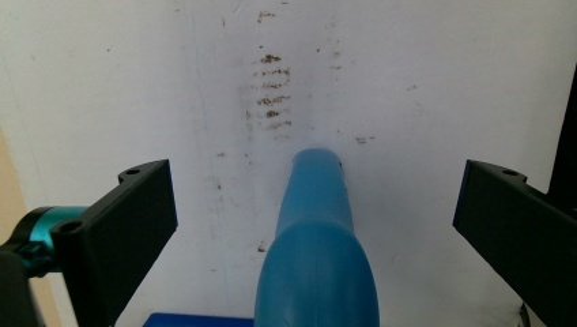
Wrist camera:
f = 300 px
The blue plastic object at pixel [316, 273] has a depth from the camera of 0.112 meters.
